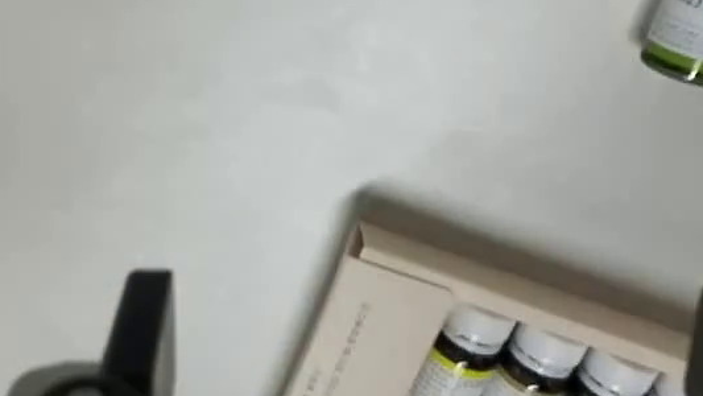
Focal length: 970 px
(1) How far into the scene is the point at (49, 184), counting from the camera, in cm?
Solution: 30.9 centimetres
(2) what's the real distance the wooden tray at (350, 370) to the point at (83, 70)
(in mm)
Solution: 125 millimetres
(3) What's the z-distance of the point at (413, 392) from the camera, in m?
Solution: 0.314 metres
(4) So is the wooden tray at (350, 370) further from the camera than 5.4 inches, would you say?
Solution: Yes
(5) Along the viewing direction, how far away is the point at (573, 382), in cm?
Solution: 31.9 centimetres
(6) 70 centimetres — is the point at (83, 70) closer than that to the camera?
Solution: Yes
